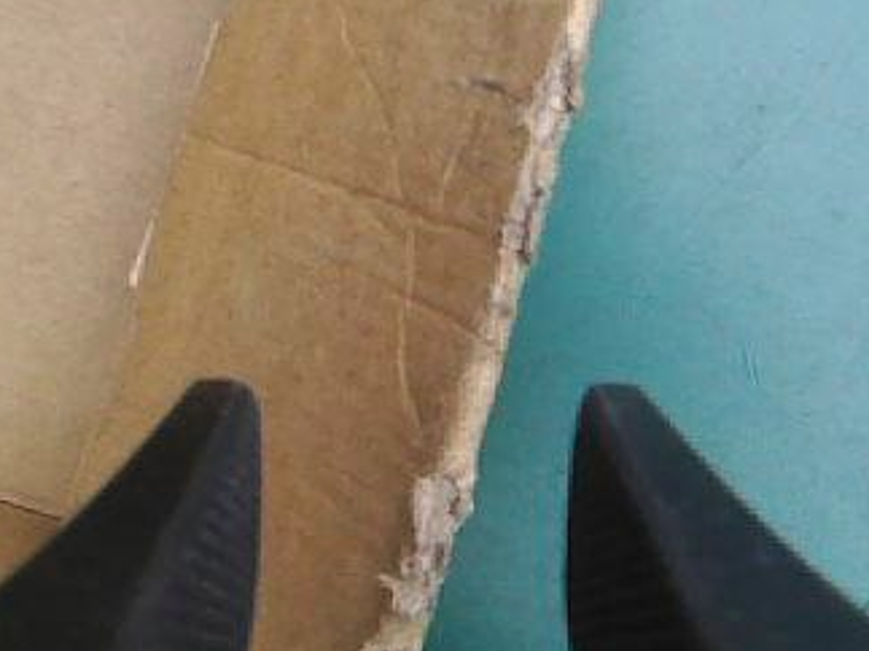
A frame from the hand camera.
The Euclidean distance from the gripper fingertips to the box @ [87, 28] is 17.7 cm.
